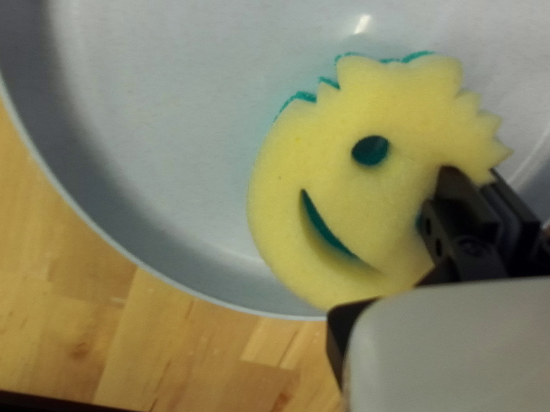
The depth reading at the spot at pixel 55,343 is 23 cm.
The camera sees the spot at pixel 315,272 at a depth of 16 cm.
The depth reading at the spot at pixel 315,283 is 16 cm.
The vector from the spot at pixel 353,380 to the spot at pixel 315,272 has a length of 9 cm.
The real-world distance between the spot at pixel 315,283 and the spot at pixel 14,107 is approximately 12 cm.
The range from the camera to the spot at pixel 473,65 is 17 cm.
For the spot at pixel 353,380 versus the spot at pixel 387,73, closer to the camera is the spot at pixel 353,380.
